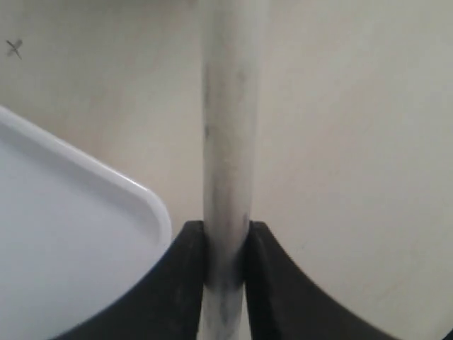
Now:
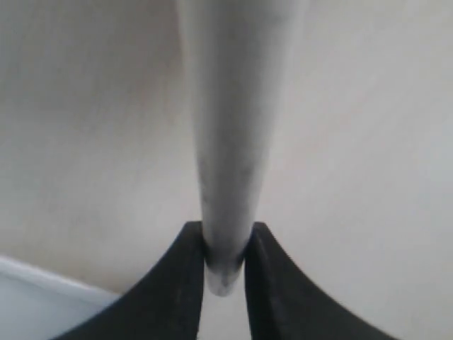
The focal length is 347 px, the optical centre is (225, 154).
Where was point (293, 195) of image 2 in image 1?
[296, 96]
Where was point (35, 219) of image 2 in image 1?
[59, 92]
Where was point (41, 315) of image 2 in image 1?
[54, 195]
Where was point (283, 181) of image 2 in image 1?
[288, 81]
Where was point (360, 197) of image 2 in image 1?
[360, 105]
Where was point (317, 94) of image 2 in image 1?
out of view
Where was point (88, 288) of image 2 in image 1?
[100, 168]
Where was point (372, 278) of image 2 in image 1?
[369, 195]
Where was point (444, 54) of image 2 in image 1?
out of view
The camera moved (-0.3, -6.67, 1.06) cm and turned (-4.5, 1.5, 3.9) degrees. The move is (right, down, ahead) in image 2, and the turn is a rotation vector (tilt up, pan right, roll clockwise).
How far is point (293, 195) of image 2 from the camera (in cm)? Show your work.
Match in image 1: (296, 96)
Lens distortion: small
Without the rotation = (296, 96) rotated by (4.5, -1.5, -3.9) degrees = (283, 63)
Disparity in y = 63 − 195 = -132 px
Pixels from centre = 63 − 154 = -91 px
Depth = (focal length × move down − pixels from centre × move ahead) / disparity = (347 × (-6.67) − (-91) × 1.06) / (-132) = (-2314.49 − (-96.46)) / (-132) = -2218.03 / (-132) = 16.8 cm
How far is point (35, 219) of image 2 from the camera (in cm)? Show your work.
Match in image 1: (59, 92)
Lens distortion: small
Without the rotation = (59, 92) rotated by (4.5, -1.5, -3.9) degrees = (40, 75)
Disparity in y = 75 − 219 = -144 px
Pixels from centre = 75 − 154 = -79 px
Depth = (focal length × move down − pixels from centre × move ahead) / disparity = (347 × (-6.67) − (-79) × 1.06) / (-144) = (-2314.49 − (-83.74)) / (-144) = -2230.75 / (-144) = 15.5 cm
